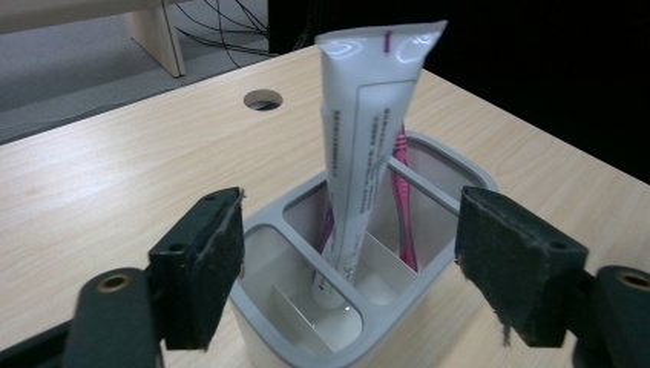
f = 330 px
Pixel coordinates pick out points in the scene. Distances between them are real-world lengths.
As the crow flies, point (62,289) to point (387,350) is 23.2 cm.
Seen from the camera, point (22,57) lies at a depth of 160.4 cm.
The z-distance from the camera to point (387,350) is 22.5 cm.
Of point (177,163) and point (60,215), the lower depth value goes to point (60,215).
Point (345,316) lies at roughly 23.5 cm from the camera.
Along the camera's viewing axis, point (62,289) is 23.4 cm out.
